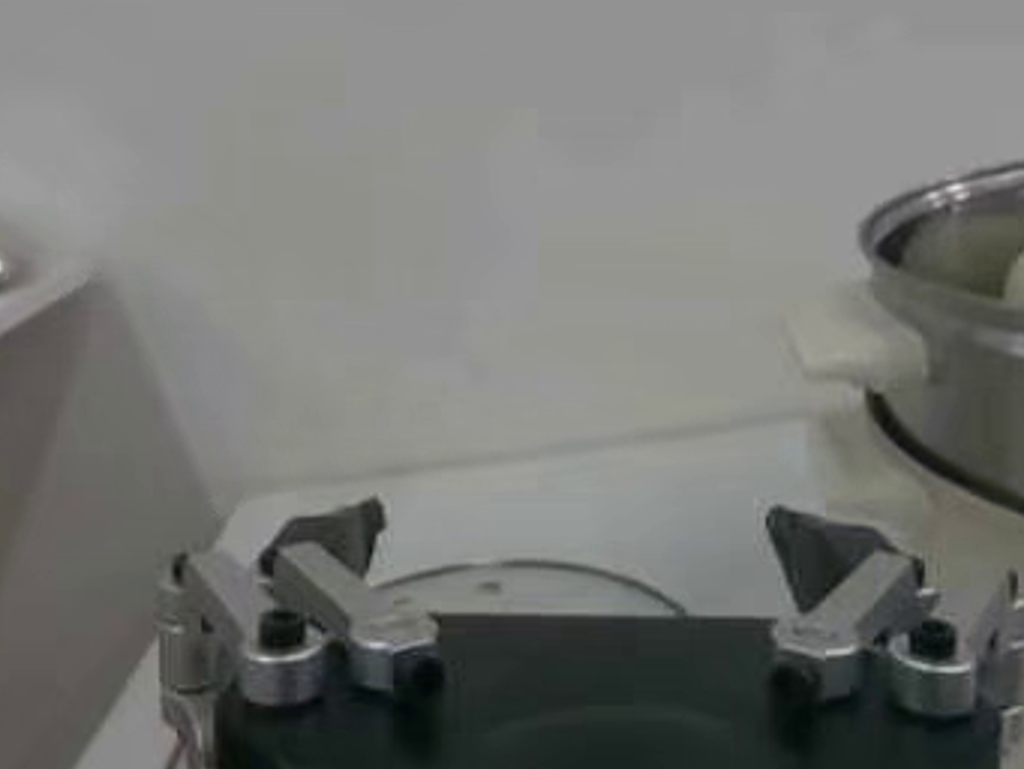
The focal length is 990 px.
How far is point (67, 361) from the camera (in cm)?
77.0
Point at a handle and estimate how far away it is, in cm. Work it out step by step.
Location: (854, 346)
Opposite edges: (805, 371), (902, 323)
Size in the image = sqrt((902 - 805)**2 + (371 - 323)**2) = 108 px
Actual size ~ 4.0 cm
Distance from the camera = focal length * actual size / size in the image = 990 * 4.0 / 108 = 36.7 cm
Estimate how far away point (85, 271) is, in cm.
73.5
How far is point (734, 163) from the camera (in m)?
0.716
